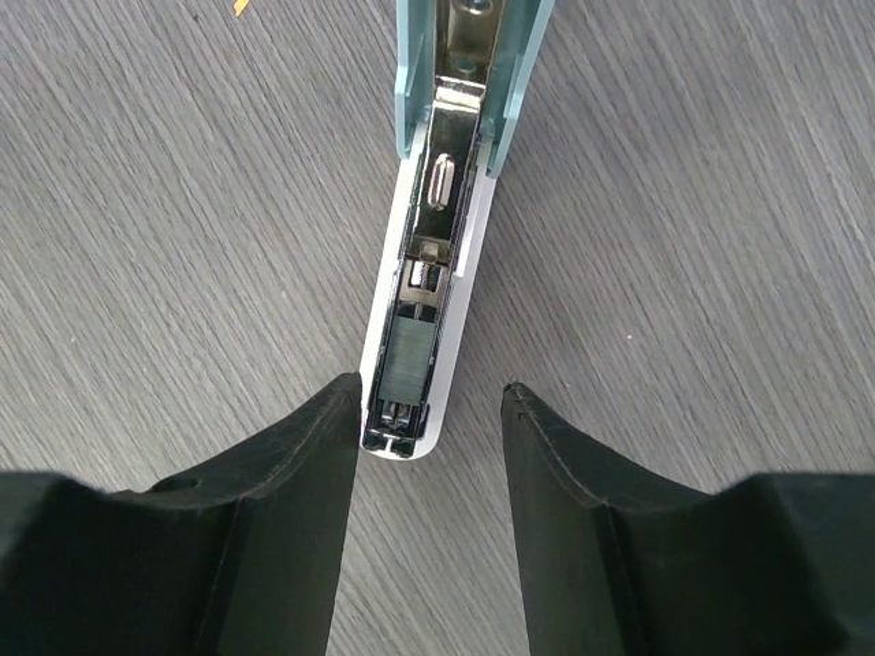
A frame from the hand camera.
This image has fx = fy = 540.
**Question:** How far does the hand need to go straight ahead to be even with the stapler? In cm, please. A rough figure will do. Number only.
**Answer:** 4

